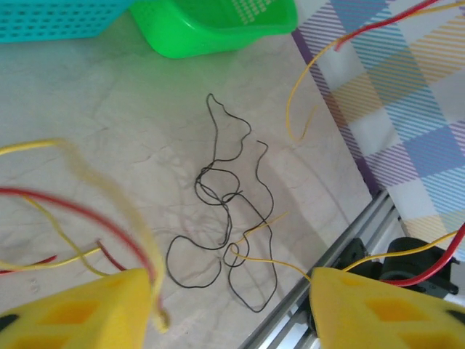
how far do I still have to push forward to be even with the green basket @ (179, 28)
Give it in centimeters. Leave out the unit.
27.6
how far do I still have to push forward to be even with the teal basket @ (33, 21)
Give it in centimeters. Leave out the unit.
20.2
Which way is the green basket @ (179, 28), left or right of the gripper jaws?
left
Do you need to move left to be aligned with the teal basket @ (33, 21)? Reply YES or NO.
YES
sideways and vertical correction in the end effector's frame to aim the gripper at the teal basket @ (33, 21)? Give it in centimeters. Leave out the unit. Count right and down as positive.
(-16.4, -8.4)
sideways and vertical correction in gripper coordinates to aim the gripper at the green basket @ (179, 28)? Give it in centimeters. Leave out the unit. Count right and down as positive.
(-5.2, -8.0)
